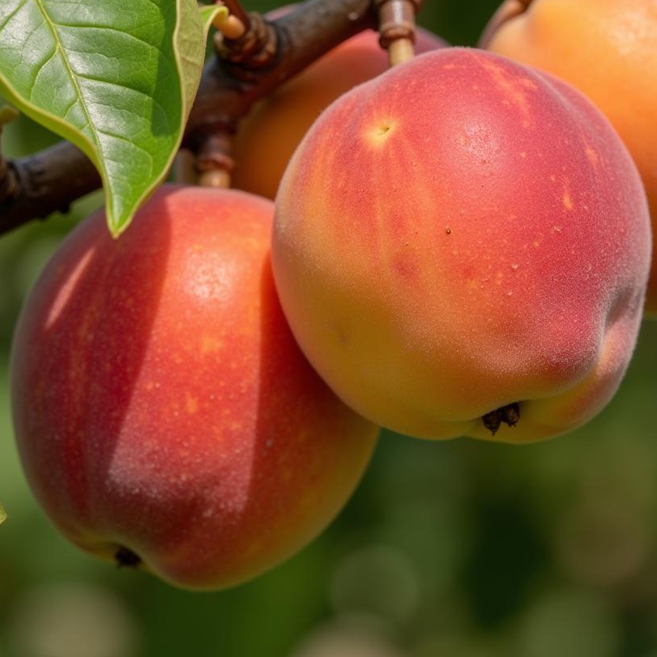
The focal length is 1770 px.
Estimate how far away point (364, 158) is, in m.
0.29
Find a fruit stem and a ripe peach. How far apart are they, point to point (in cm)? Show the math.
Fruit stem: at (397, 19), depth: about 33.9 cm
Ripe peach: at (178, 396), depth: about 31.0 cm
Gap across the image: about 8.0 cm
Depth gap = 33.9 - 31.0 = 2.9 cm
Straight-line distance = sqrt(gap across the image^2 + depth gap^2) = sqrt(8.0^2 + 2.9^2) = 8.5 cm
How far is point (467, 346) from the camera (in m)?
0.29
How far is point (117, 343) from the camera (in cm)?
31.5
